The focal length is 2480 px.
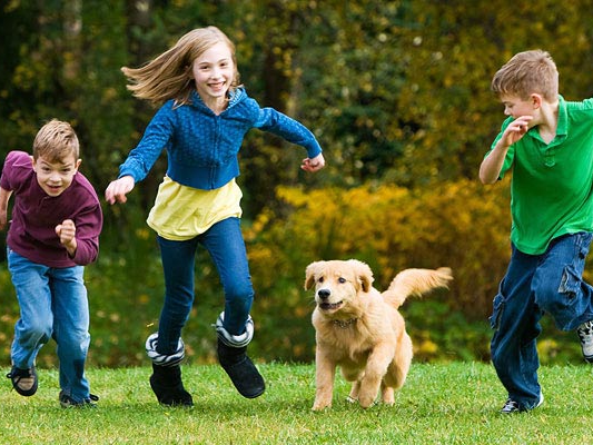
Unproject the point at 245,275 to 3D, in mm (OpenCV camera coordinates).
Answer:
(-277, 286, 13444)

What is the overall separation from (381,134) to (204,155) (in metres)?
29.0

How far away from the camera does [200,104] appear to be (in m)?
13.4

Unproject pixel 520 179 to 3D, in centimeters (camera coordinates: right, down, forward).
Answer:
(113, -22, 1266)

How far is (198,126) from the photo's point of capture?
1326cm

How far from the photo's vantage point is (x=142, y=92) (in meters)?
13.5

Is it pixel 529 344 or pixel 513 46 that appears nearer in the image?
pixel 529 344

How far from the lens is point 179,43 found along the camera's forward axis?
13377 millimetres

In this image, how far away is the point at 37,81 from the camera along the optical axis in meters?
37.1

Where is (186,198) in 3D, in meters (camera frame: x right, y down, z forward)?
(-0.60, -0.13, 13.44)

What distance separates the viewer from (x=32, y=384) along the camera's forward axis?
14019mm

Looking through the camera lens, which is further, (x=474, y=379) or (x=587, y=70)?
(x=587, y=70)

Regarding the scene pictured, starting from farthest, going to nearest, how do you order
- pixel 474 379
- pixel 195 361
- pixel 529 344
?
1. pixel 195 361
2. pixel 474 379
3. pixel 529 344

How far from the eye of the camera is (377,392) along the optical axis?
14.0 metres

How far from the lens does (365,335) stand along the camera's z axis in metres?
13.7

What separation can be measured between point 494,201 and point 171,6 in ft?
33.0

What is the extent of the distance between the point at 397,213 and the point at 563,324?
16.9m

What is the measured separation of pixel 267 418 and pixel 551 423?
5.06ft

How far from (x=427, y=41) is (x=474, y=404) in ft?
54.0

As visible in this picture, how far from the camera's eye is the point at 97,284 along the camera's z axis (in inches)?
1136

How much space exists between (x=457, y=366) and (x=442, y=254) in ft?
32.2

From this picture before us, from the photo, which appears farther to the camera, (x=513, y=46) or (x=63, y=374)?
(x=513, y=46)

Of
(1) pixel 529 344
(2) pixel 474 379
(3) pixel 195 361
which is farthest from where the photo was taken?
(3) pixel 195 361
